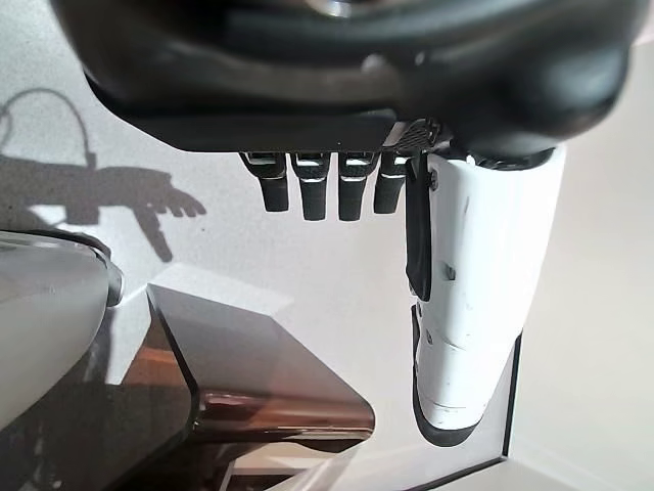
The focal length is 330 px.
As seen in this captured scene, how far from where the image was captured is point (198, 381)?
323 millimetres

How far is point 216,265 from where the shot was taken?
2.222ft

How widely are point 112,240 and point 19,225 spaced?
0.12 m

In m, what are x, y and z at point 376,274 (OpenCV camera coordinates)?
(0.121, 0.098, 0.964)

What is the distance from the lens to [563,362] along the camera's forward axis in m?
1.27

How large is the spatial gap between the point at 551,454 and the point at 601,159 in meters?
1.12

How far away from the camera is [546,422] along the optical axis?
51.31 inches

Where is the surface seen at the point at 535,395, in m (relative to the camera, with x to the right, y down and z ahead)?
(0.807, 0.618, 1.341)

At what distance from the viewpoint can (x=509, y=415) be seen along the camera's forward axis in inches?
56.15

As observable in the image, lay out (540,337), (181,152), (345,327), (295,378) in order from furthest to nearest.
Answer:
(540,337) → (345,327) → (181,152) → (295,378)

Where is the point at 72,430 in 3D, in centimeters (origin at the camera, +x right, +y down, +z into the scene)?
(-42.2, 30.4, 54.0)

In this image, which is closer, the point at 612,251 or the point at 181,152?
the point at 181,152

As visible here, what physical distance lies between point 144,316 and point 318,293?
0.38 metres

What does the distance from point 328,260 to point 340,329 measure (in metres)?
0.19

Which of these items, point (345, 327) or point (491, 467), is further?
point (491, 467)

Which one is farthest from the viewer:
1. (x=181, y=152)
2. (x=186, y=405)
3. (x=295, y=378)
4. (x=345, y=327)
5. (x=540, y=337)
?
(x=540, y=337)

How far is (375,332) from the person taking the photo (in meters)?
0.97

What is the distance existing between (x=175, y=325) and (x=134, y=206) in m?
0.26

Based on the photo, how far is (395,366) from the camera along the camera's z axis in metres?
1.02

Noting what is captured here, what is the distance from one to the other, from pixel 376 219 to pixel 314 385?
59.3cm

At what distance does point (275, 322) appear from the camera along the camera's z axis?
2.324ft

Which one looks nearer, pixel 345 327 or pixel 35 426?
pixel 35 426

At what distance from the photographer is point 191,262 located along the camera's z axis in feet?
2.12
